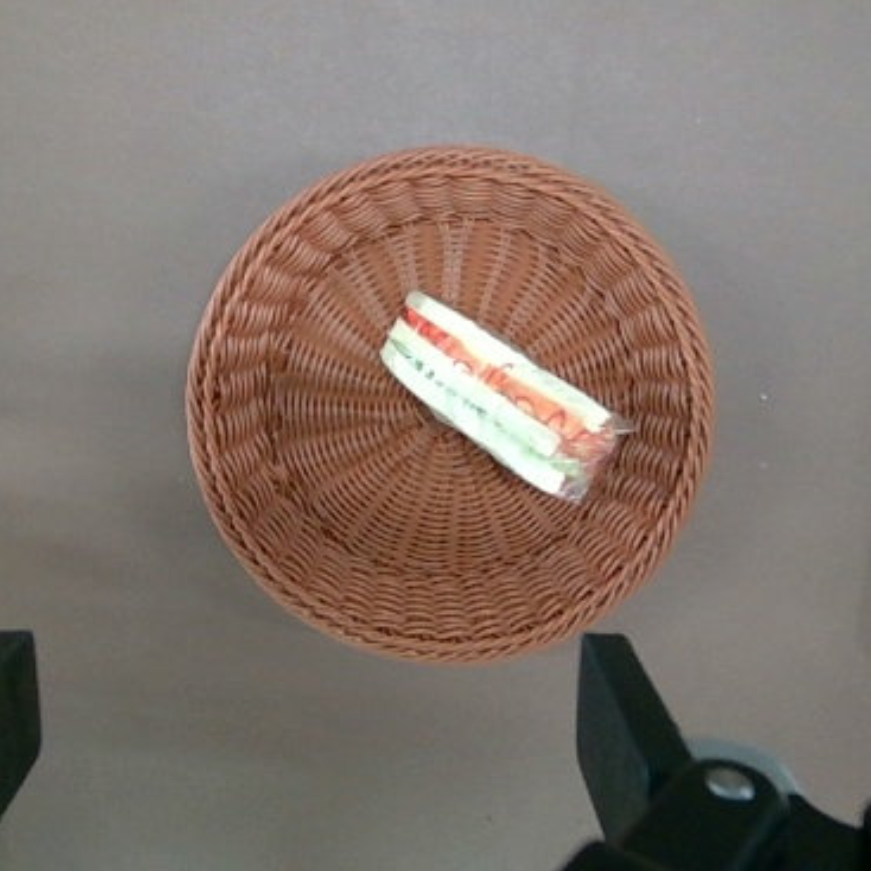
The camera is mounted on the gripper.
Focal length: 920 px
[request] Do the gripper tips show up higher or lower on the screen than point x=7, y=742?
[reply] higher
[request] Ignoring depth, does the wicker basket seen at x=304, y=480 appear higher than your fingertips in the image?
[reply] yes
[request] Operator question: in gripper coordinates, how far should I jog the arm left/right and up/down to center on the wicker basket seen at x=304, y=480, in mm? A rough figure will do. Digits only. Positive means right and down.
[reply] [-34, 93]
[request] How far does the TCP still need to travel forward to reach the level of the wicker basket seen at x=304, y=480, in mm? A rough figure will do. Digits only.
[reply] 394
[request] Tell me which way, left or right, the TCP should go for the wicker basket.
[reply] left
